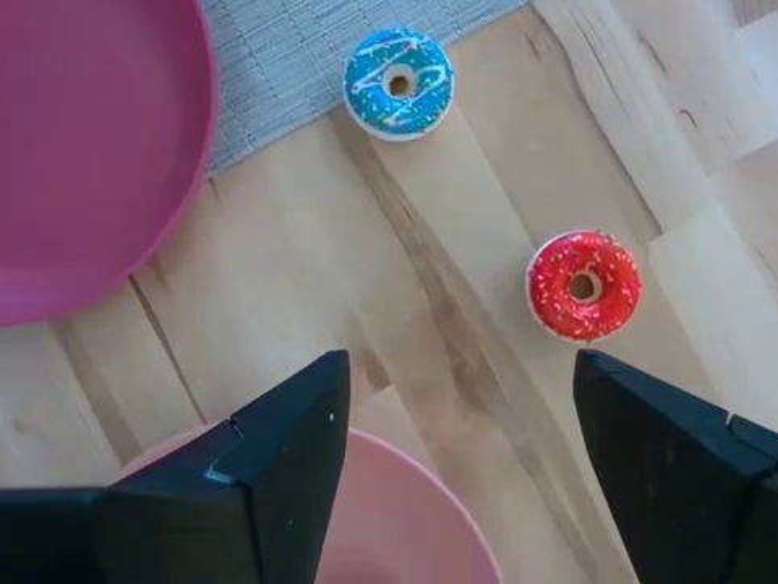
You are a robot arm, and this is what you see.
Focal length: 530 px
1. Which way must the blue donut near (399, 85) move to reach the red donut near (584, 284), left or right? Format: JSON
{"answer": "right"}
2. In the image, which vertical direction moves the gripper away from the blue donut near (399, 85)? Format: JSON
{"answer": "down"}
3. To place the red donut near (584, 284) at the blue donut near (399, 85), would a person move it down or up in the picture? Format: JSON
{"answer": "up"}
